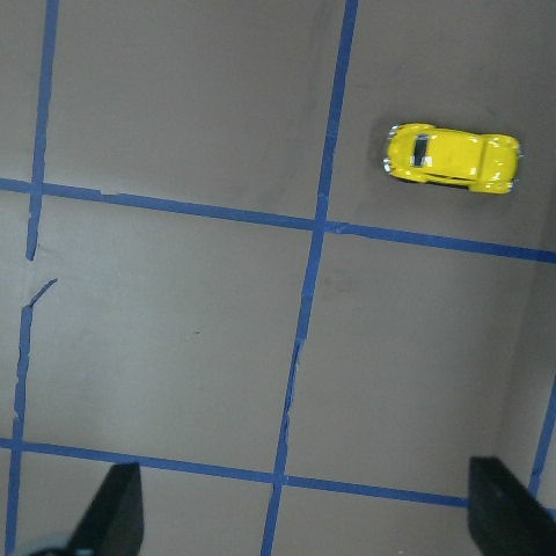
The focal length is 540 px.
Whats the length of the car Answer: 109 mm
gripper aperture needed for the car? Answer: 44 mm
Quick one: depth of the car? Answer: 444 mm
